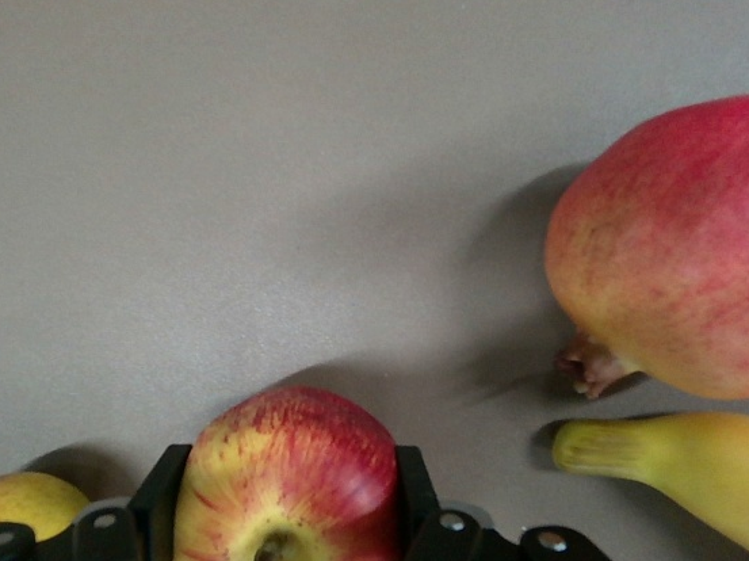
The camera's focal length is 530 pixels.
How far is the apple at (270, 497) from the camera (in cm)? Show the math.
True span ≈ 5.7 cm
Edge pixels: (178, 497), (397, 497)
Span in pixels = 397 − 178 = 219 px
Distance = focal length × true span ÷ span in pixels = 530 × 5.7 ÷ 219 = 13.8 cm
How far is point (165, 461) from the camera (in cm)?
14.6
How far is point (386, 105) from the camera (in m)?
0.19
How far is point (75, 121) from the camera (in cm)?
20.3
